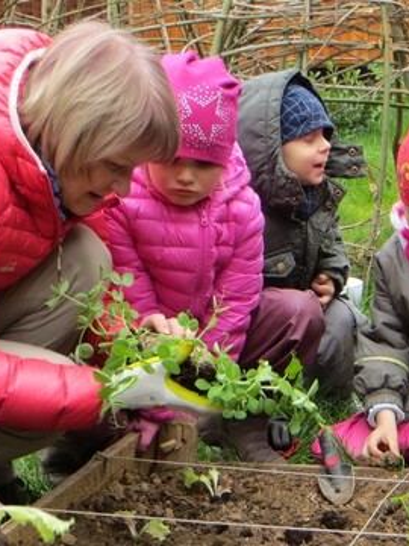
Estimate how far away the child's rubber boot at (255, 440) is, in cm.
330.1
